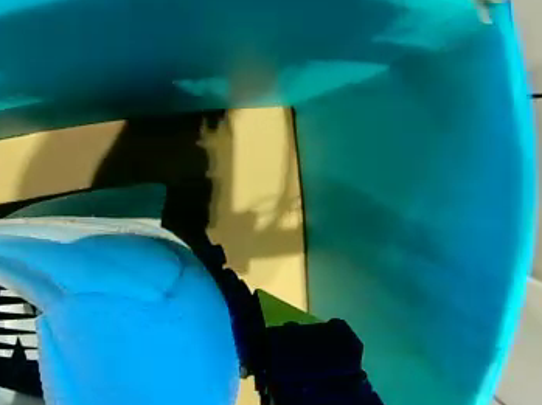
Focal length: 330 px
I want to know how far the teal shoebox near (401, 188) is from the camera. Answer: 9.4 cm
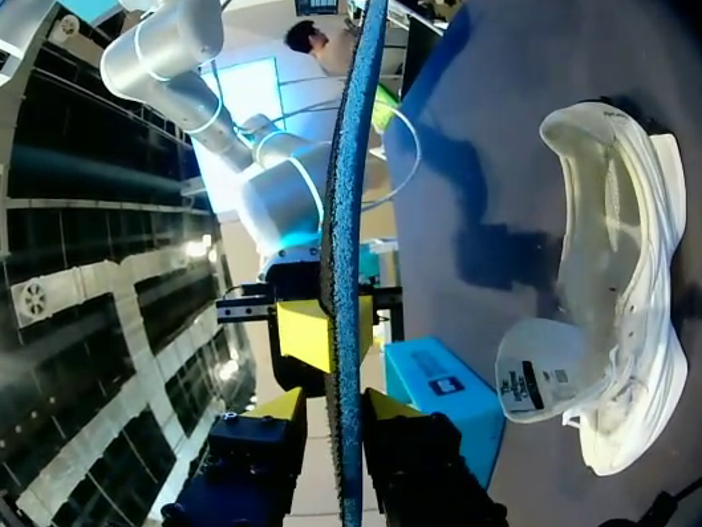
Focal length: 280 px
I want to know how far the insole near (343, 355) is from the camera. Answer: 6.5 cm
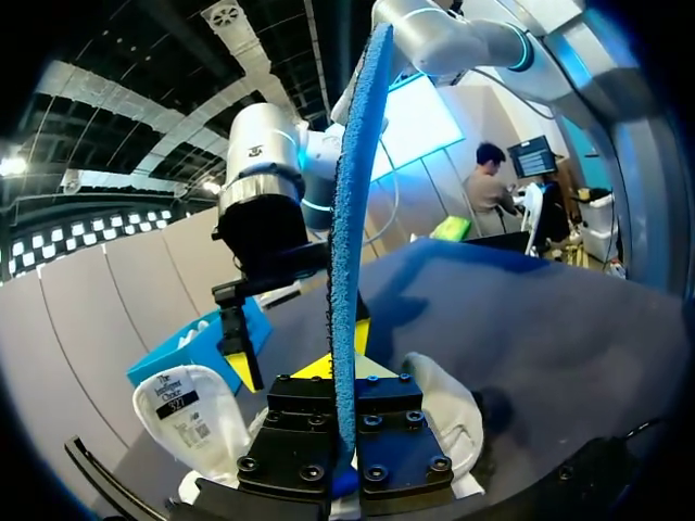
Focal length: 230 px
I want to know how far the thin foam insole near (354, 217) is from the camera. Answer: 5.8 cm
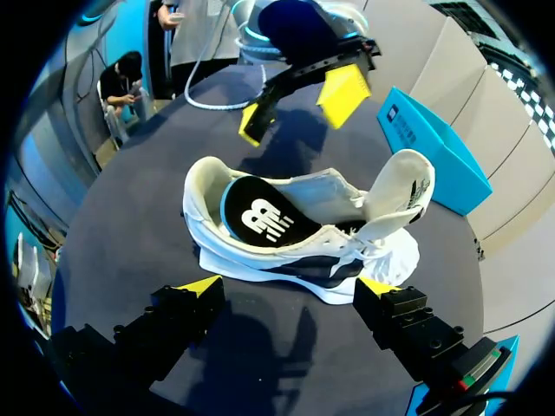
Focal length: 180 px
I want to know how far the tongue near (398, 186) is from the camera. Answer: 12.4 cm
